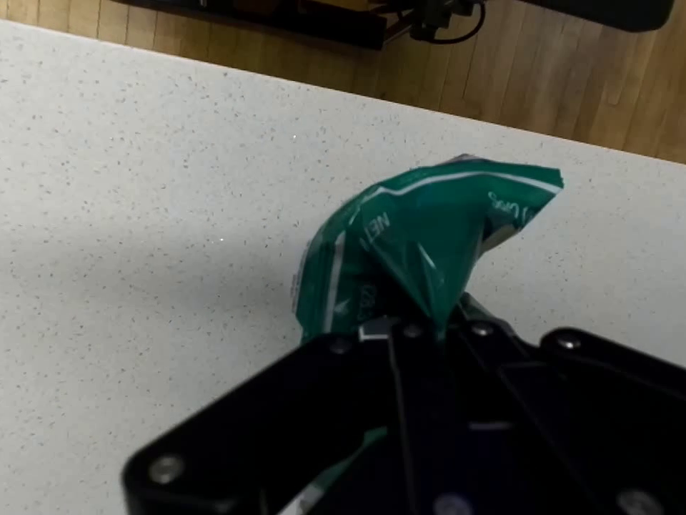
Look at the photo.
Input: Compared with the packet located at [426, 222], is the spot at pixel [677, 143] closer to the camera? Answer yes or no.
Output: no
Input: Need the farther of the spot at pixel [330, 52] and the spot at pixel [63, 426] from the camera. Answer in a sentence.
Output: It's the spot at pixel [330, 52].
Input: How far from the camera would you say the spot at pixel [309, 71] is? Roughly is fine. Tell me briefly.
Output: 1243 millimetres or so.
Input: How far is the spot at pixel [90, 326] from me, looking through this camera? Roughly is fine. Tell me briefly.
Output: Approximately 411 millimetres.
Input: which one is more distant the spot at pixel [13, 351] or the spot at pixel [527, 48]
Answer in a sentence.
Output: It would be the spot at pixel [527, 48].
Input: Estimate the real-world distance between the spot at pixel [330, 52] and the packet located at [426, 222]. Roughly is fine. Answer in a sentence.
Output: It comes to 1205 millimetres.
